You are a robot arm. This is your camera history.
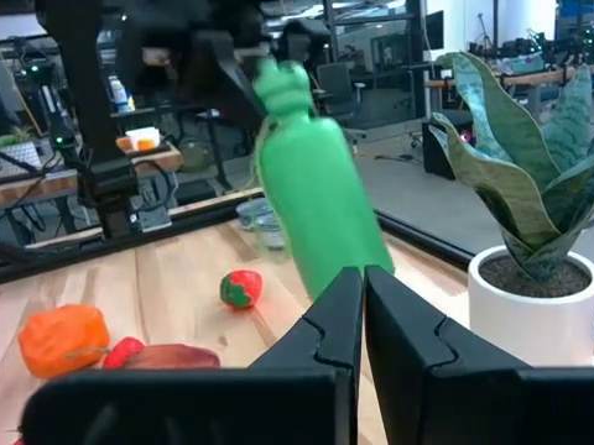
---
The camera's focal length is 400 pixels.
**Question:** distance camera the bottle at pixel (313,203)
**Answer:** Approx. 293 millimeters

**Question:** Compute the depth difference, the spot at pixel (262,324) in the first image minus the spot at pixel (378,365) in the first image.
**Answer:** Approx. 346 millimeters

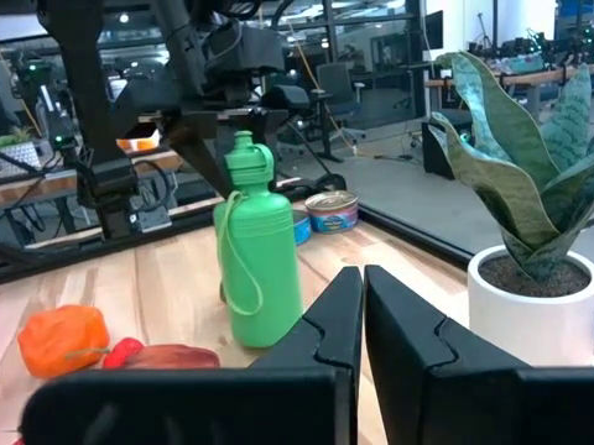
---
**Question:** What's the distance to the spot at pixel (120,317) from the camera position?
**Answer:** Approx. 500 millimeters

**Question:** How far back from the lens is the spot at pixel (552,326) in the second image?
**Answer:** Approx. 267 millimeters

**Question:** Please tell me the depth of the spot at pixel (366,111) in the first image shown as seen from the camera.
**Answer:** Approx. 5394 millimeters

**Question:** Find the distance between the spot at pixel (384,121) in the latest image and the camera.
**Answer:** Approx. 5470 millimeters

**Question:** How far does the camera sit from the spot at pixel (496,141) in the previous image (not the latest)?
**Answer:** Approx. 264 millimeters

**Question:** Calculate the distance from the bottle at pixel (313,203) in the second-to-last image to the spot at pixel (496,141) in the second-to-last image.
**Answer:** Approx. 134 millimeters

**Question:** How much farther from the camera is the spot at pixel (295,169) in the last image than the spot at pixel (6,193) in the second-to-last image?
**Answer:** 3178 millimeters

